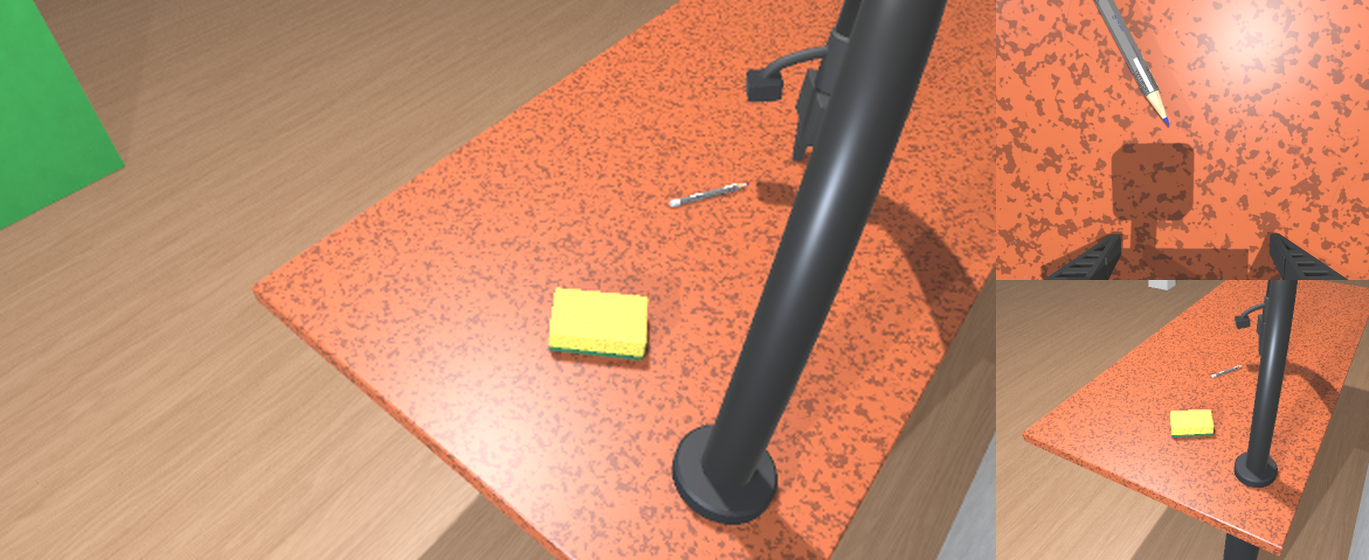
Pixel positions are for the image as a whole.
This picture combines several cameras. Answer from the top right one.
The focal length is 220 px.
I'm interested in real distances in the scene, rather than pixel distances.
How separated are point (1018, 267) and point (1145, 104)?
134mm

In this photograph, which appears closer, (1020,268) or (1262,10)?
(1262,10)

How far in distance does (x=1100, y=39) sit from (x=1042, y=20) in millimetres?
32

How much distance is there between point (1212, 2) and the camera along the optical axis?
114 mm

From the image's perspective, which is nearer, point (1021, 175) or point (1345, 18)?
point (1345, 18)

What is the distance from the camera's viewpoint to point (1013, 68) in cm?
13.0

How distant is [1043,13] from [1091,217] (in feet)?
0.386

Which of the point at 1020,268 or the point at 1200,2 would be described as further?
the point at 1020,268

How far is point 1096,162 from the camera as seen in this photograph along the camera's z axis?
0.133m

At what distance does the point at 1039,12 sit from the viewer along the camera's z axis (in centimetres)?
12.4

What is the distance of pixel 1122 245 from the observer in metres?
0.140

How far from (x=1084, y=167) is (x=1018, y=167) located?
39mm

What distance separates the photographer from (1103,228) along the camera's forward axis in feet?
0.457

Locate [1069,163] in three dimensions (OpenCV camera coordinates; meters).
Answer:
(-0.066, 0.014, 0.135)

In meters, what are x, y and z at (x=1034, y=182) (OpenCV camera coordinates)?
(-0.088, 0.026, 0.139)

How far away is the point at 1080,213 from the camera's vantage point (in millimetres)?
139

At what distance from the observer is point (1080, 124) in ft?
0.430
